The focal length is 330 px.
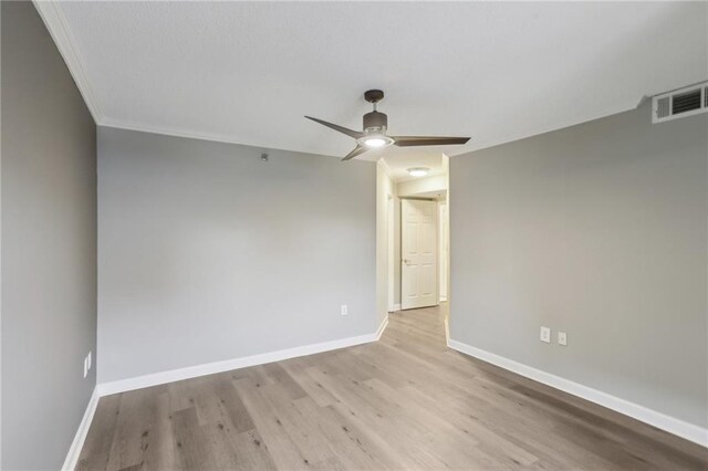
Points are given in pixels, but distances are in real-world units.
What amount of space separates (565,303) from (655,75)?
1.84 metres

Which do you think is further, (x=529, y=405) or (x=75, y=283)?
(x=529, y=405)

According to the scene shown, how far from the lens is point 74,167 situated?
2.16 meters

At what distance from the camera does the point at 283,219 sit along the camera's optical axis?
3777 millimetres

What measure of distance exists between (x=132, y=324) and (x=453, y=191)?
3.65 m

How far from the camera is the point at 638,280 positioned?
256 cm

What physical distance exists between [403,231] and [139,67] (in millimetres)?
4700

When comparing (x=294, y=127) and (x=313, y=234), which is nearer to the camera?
(x=294, y=127)

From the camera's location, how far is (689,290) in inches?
91.0

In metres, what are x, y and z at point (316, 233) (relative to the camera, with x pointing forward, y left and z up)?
(4.00, 0.44, 0.02)

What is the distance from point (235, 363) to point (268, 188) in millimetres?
1886

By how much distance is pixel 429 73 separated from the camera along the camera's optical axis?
2121 millimetres

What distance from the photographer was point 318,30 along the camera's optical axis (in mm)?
1686

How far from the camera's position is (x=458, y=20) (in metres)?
1.60

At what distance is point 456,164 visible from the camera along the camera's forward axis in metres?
4.07

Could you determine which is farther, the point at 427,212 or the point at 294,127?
the point at 427,212

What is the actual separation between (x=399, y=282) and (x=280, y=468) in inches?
173

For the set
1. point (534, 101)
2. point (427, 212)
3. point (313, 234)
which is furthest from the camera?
point (427, 212)

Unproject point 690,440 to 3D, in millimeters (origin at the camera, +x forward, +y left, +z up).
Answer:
(2268, -2281, -1390)

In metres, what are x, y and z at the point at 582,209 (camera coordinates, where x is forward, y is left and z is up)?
(2.88, -1.97, 0.22)

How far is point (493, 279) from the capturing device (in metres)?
3.64

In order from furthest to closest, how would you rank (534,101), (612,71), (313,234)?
(313,234) > (534,101) > (612,71)

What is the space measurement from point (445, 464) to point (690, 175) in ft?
8.36
